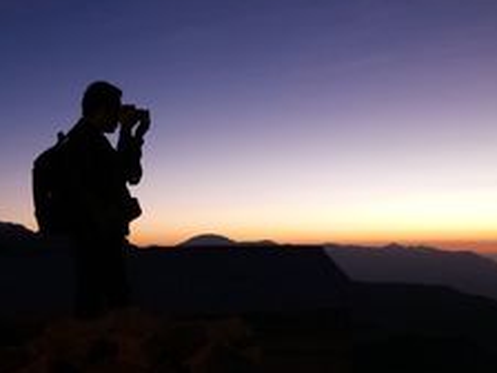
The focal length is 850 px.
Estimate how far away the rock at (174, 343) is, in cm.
530.9
